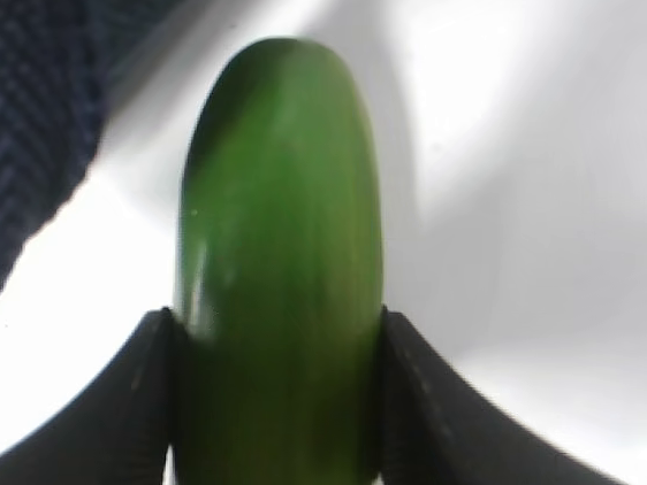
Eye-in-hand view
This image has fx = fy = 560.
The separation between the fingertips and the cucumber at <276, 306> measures 32 millimetres.
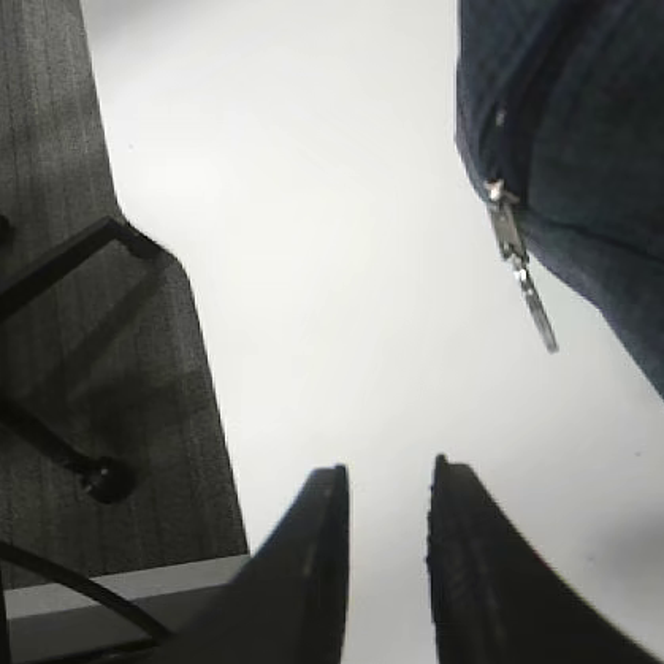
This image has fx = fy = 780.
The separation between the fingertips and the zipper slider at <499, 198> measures 59 millimetres.
